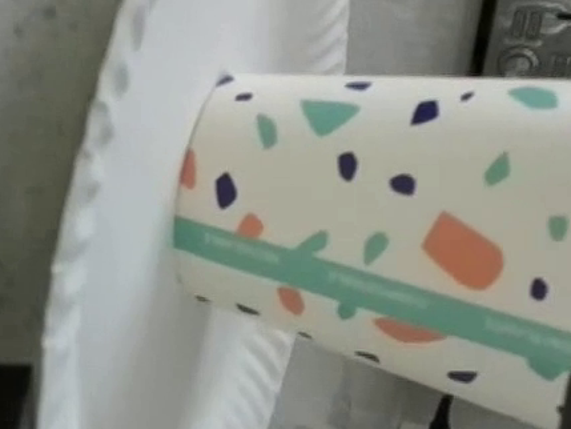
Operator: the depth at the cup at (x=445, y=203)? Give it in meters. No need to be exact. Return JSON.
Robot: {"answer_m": 0.20}
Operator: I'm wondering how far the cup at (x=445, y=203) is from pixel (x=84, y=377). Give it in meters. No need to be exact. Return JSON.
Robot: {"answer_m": 0.08}
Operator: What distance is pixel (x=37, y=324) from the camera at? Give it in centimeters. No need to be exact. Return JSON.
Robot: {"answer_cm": 17}
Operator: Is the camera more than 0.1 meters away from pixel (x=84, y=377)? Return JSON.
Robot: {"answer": true}
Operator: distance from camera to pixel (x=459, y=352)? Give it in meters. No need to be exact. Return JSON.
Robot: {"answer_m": 0.20}
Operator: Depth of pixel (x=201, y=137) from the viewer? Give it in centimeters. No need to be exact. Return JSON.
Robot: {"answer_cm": 23}
